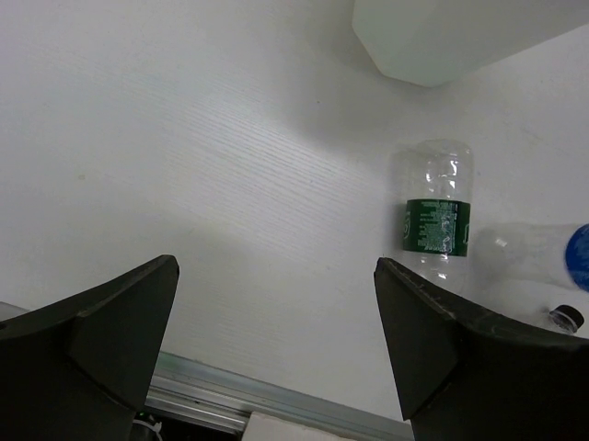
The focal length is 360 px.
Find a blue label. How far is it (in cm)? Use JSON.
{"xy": [577, 248], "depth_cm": 31.7}
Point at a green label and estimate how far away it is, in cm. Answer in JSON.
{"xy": [436, 222], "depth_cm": 34.6}
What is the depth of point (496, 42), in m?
0.30
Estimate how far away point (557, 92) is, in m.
0.45
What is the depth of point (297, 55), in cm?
37.4
